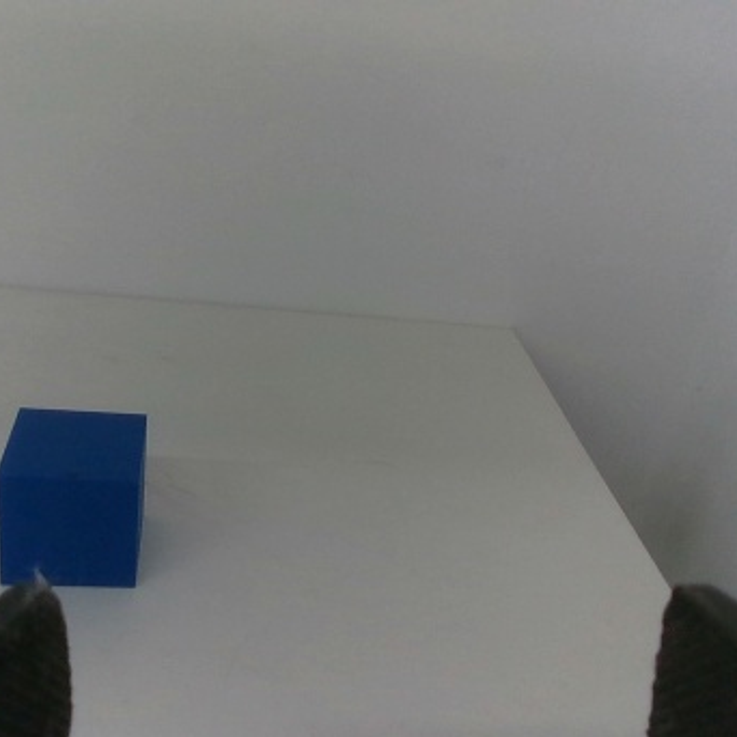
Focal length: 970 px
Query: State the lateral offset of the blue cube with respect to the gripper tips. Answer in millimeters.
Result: left by 98 millimetres
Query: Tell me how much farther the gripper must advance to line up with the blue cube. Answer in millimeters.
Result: approximately 227 millimetres
